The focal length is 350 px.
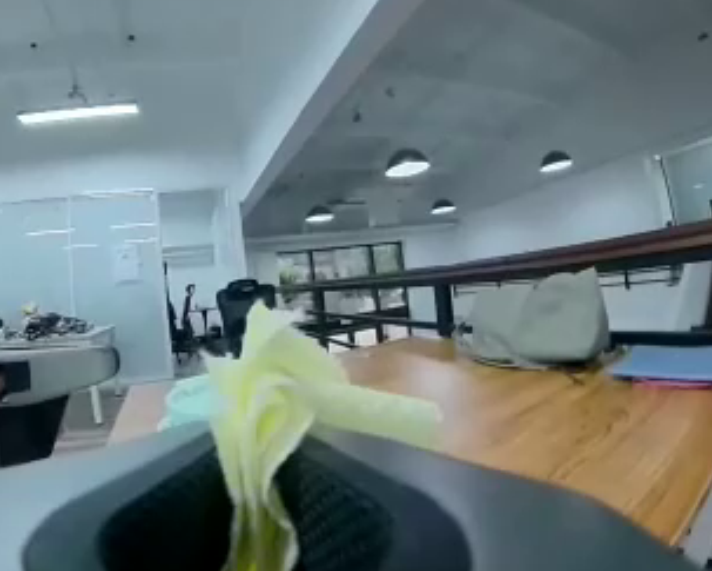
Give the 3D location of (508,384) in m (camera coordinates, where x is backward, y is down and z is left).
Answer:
(-0.705, 0.193, -0.302)

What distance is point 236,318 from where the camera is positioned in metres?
2.744

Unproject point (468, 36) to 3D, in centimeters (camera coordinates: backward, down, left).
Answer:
(-370.7, -285.2, -149.2)

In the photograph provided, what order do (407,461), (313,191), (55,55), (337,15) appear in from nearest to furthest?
(407,461), (337,15), (55,55), (313,191)

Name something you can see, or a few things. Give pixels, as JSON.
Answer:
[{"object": "cloth", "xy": [271, 395]}]

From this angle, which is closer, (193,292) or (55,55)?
(55,55)

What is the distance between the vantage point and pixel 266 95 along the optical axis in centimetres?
289.5

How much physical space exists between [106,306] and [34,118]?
2223mm

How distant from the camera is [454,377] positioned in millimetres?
804

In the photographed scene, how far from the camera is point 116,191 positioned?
11.322ft

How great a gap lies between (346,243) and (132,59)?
4614 millimetres

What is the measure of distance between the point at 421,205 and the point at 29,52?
6.477 meters

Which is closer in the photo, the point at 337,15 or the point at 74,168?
the point at 337,15

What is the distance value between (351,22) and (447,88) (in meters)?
3.758

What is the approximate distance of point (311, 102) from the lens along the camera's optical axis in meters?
2.118

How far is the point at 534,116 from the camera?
590.9 centimetres

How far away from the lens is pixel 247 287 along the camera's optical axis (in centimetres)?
281.3

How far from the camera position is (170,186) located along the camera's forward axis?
377.7 cm
